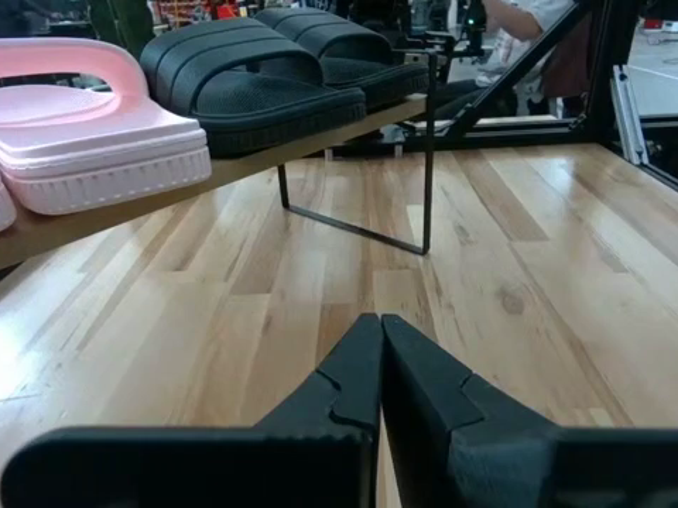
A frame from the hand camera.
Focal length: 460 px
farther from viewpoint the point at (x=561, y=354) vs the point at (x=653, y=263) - the point at (x=653, y=263)
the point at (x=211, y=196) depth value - 61.5 centimetres
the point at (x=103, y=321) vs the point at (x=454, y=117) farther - the point at (x=454, y=117)
